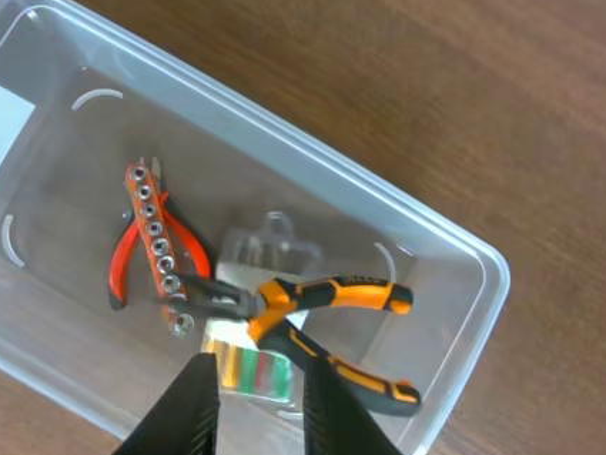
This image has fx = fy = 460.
Input: Left or right in the image: which way should the container at (62, 100) be moved to line up with the gripper?
Output: Right.
Input: Does the orange pliers at (184, 234) have to move left or right to be centred horizontally in the picture?
Output: Right.
Input: In the image, to move the orange pliers at (184, 234) to the container at (62, 100), is the direction down or up?
Output: Up.
